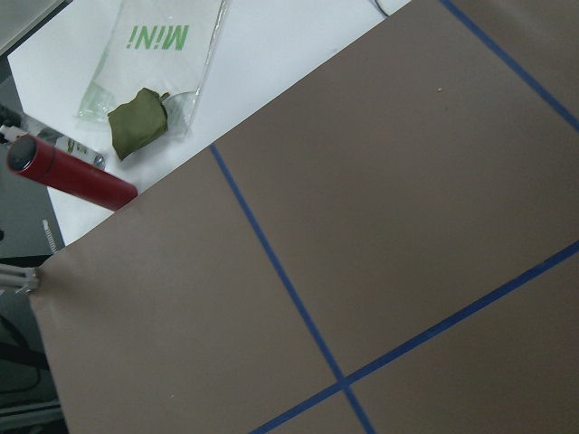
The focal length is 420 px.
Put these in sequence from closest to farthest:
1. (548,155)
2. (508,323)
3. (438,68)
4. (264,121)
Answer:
(508,323)
(548,155)
(438,68)
(264,121)

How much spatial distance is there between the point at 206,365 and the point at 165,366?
0.214 ft

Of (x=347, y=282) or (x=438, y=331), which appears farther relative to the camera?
(x=347, y=282)

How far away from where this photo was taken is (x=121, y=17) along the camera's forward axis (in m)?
0.96

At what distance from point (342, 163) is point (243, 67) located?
35.7cm

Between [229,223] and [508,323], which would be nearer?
[508,323]

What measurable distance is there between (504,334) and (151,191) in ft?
1.74

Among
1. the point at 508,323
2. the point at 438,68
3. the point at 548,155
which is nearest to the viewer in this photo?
the point at 508,323

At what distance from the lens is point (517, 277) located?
46.9cm

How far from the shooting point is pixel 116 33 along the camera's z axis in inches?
37.49

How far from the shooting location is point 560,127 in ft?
1.62

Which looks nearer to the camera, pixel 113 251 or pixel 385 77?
pixel 385 77

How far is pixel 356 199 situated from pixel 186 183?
268 mm

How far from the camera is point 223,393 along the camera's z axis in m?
0.55

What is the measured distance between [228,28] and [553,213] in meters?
0.68

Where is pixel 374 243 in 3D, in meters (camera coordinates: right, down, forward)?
(0.106, 0.031, 0.531)

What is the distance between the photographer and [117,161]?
0.85 m

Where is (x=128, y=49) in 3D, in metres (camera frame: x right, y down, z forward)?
(-0.357, -0.376, 0.926)

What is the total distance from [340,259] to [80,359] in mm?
421

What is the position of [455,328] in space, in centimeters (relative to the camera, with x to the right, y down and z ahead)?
(18.7, 12.3, 47.5)

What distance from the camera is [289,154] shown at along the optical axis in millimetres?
607

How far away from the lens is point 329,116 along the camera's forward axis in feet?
1.97

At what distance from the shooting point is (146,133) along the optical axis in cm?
79.5
